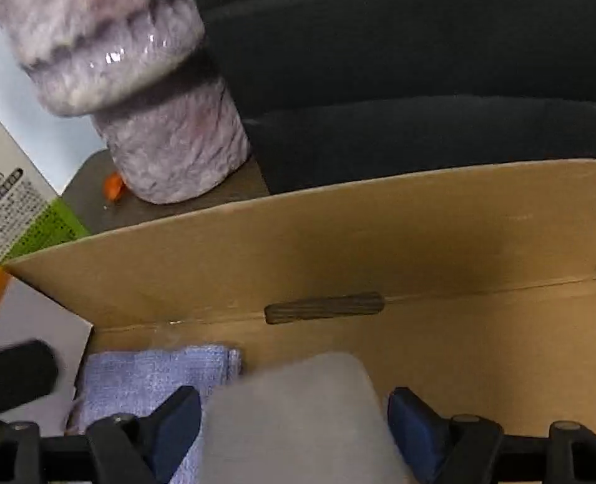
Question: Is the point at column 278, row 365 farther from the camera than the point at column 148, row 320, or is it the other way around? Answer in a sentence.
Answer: The point at column 148, row 320, it's more distant.

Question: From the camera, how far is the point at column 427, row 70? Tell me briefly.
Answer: 19.9 cm or so.

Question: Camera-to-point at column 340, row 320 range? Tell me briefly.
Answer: 21.4 cm.

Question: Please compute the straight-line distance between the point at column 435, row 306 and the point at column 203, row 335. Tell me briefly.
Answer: Looks like 11.6 cm.

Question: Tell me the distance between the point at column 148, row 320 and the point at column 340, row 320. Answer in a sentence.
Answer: It comes to 10.6 cm.

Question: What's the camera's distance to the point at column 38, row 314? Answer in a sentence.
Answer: The point at column 38, row 314 sits about 22.8 cm away.

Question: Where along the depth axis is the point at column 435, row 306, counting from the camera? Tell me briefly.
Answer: Around 20.5 cm.

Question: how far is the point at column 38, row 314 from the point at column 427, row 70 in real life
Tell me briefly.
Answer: 23.7 cm or so.

